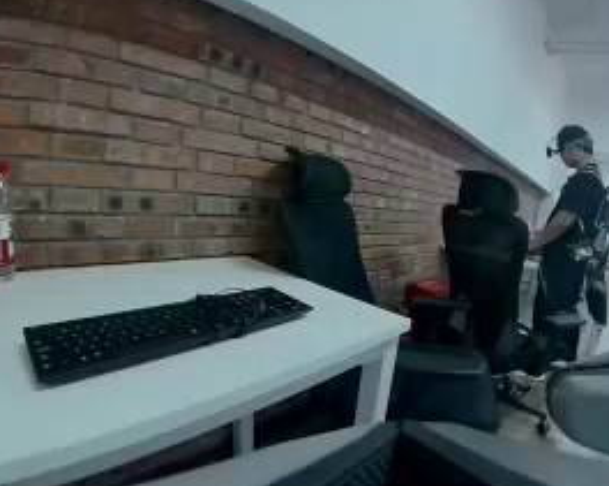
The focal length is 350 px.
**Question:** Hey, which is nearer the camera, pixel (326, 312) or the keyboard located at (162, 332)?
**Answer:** keyboard located at (162, 332)

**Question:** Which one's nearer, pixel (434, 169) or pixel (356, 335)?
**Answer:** pixel (356, 335)

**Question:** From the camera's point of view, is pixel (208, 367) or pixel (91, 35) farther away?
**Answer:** pixel (91, 35)

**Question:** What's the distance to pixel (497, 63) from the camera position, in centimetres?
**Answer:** 188.1

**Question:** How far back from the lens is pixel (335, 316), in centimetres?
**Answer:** 67.6

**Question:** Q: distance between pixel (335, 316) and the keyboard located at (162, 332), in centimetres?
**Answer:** 32.5

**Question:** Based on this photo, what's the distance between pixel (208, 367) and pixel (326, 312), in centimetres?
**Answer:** 30.0

